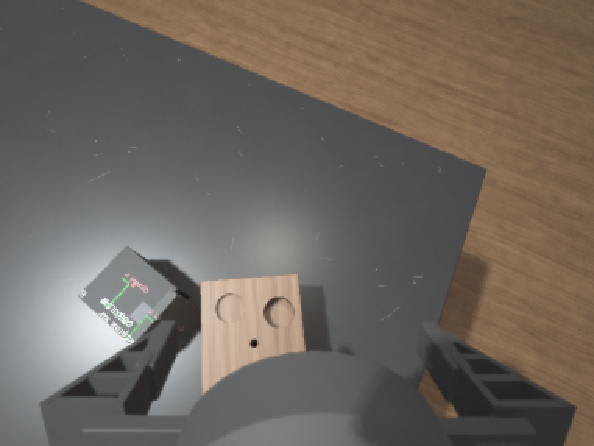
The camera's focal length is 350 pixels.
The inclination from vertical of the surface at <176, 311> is 18°.
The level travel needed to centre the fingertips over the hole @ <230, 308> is 55 mm.
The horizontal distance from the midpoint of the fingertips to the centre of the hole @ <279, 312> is 23 mm.
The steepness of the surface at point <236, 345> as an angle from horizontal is 0°.
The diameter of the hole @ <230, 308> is 28 mm.
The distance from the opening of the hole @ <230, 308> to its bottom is 5 mm.
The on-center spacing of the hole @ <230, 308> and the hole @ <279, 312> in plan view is 47 mm.
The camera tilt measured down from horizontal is 71°.
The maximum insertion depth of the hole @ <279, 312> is 15 mm.
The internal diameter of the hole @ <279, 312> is 29 mm.
